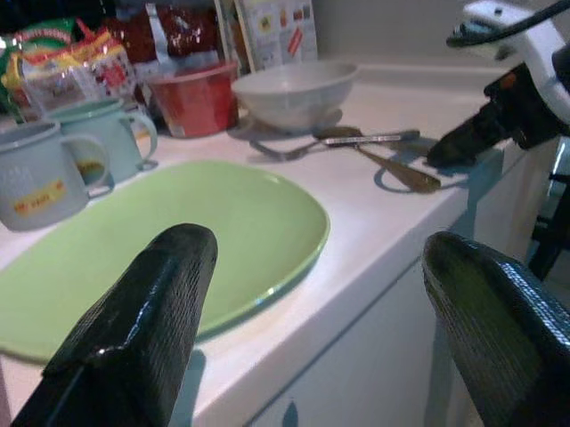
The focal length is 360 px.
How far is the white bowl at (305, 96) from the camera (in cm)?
41.7
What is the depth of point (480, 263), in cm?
7.6
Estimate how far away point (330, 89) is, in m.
0.394
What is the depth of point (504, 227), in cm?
49.8
